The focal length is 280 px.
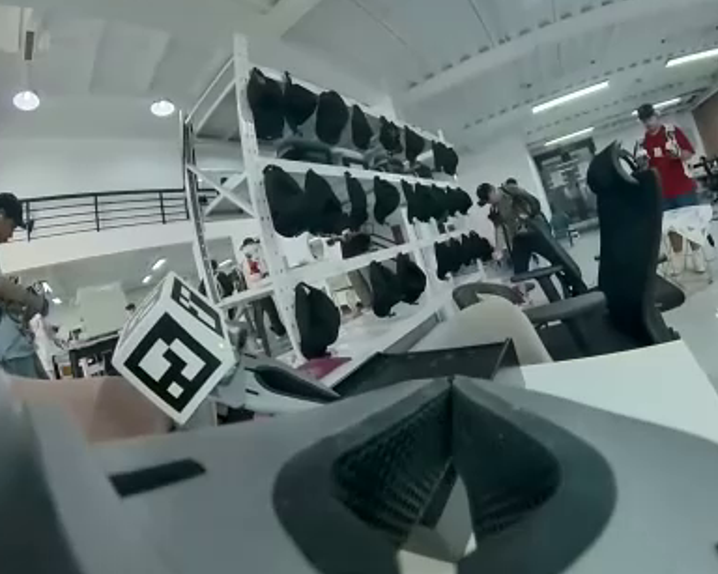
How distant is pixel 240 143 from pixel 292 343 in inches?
47.49

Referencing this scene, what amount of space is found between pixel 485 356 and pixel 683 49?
549.7 cm

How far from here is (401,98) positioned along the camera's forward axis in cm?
286.3

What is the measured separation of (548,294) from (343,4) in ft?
7.758

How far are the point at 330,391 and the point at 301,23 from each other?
2.468 metres

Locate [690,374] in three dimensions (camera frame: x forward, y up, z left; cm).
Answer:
(17.1, -12.2, -35.0)

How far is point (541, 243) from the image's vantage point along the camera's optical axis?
3.667 ft

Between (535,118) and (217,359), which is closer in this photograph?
(217,359)

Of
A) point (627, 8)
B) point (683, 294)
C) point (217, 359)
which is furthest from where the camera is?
point (627, 8)

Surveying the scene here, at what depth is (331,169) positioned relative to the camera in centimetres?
117.5

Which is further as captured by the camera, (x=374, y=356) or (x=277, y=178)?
(x=277, y=178)

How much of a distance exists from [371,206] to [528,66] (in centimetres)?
306.7

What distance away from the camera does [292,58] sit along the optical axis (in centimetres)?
191.6

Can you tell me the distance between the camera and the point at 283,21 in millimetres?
1458

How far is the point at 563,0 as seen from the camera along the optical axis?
49.46 inches

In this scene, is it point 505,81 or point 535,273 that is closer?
point 535,273

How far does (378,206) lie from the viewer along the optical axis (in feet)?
4.393

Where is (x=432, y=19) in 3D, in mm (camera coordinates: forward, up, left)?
(1688, 2230, -452)

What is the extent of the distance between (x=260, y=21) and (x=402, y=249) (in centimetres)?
190.5

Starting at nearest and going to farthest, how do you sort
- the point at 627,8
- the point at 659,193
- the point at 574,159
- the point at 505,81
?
the point at 659,193, the point at 627,8, the point at 505,81, the point at 574,159

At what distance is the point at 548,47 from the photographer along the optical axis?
191.2 cm

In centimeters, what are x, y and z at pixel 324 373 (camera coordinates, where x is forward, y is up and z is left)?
(61.2, -18.0, 7.6)

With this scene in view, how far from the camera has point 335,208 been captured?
42.82 inches
